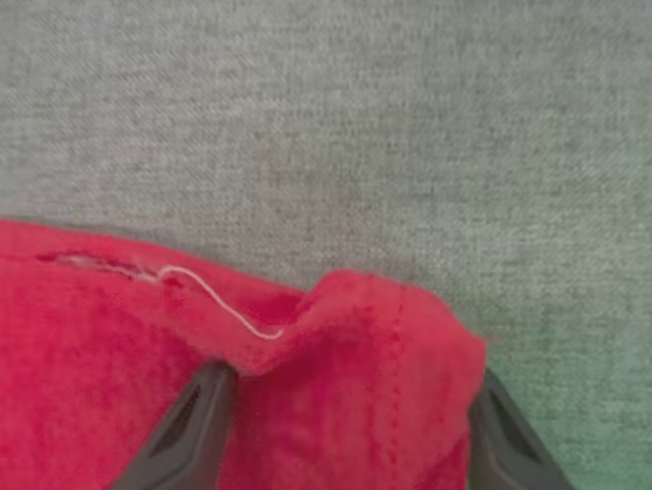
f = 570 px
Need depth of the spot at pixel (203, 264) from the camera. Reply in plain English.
The spot at pixel (203, 264) has a depth from the camera of 102 millimeters.
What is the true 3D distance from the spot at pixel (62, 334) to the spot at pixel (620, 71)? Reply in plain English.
A straight line from the spot at pixel (62, 334) to the spot at pixel (620, 71) would be 110 millimeters long.
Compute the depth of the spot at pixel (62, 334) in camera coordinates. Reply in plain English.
In this image, the depth of the spot at pixel (62, 334) is roughly 103 millimeters.
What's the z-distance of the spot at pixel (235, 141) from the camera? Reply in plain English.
The range from the camera to the spot at pixel (235, 141) is 109 millimeters.
